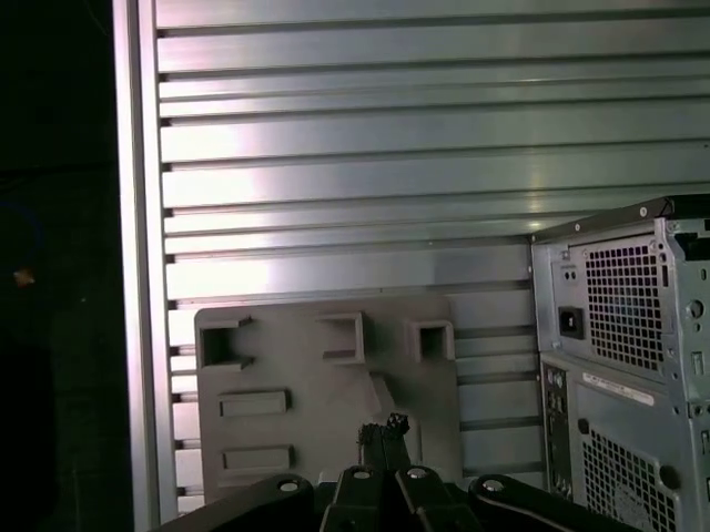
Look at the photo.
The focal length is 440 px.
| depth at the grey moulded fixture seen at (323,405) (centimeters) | 36.9 |
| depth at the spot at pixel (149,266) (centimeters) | 37.9 |
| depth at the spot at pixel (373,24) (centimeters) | 38.8 |
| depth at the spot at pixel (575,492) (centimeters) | 32.0 |
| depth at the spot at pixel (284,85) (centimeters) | 38.5 |
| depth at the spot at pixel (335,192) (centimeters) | 38.3 |
